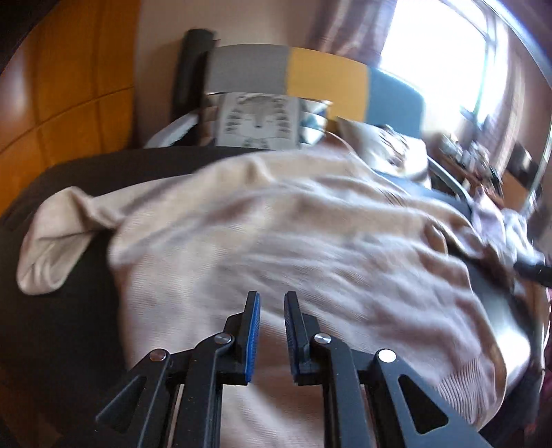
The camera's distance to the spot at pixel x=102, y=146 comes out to 77 cm.
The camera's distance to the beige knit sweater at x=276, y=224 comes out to 24 cm.
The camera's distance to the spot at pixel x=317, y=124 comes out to 75 cm.
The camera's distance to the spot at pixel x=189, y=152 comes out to 42 cm.
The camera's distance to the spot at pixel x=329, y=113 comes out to 79 cm.
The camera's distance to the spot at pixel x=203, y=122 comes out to 75 cm.
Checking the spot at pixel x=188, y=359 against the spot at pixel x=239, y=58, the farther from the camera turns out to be the spot at pixel x=239, y=58.
